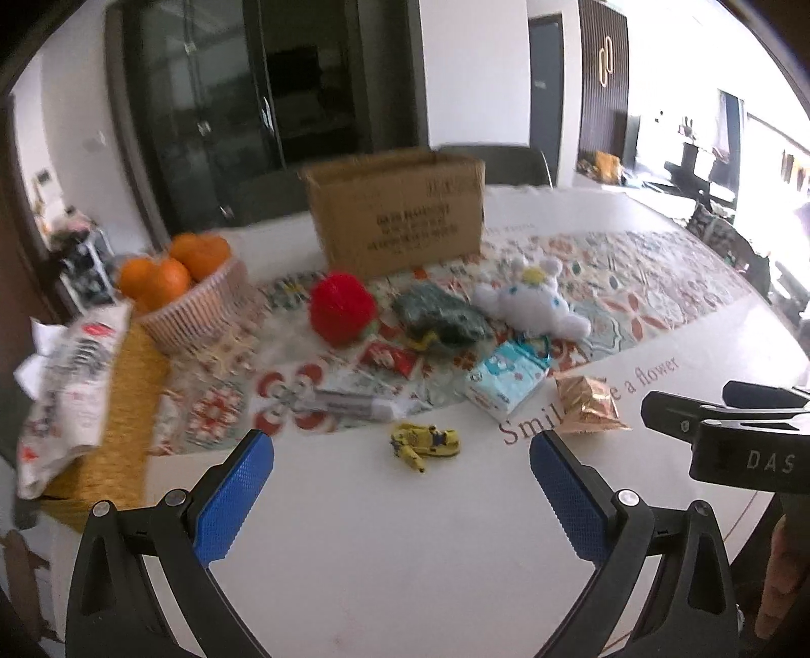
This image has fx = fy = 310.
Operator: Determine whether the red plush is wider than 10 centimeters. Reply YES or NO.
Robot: NO
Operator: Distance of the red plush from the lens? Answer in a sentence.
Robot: The picture puts the red plush at a depth of 31.6 centimeters.
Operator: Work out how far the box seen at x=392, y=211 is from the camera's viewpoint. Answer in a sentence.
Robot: The estimated depth of the box seen at x=392, y=211 from the camera is 36.7 centimeters.
